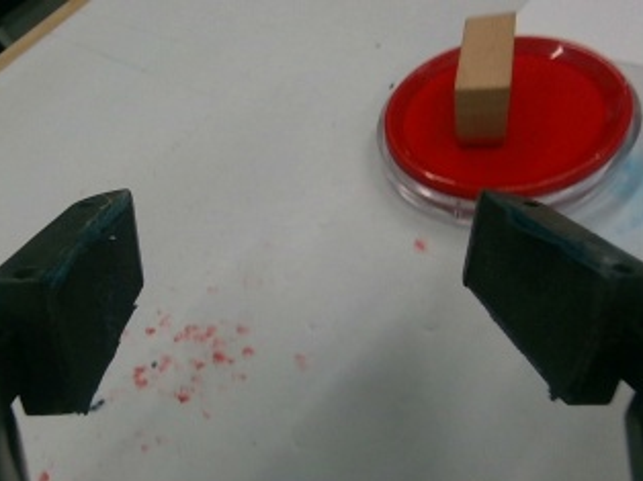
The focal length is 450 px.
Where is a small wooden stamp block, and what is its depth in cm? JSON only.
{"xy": [484, 76], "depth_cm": 12.8}
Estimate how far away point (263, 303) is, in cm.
15.4
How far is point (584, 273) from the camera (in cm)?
7.1
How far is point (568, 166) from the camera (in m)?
0.129
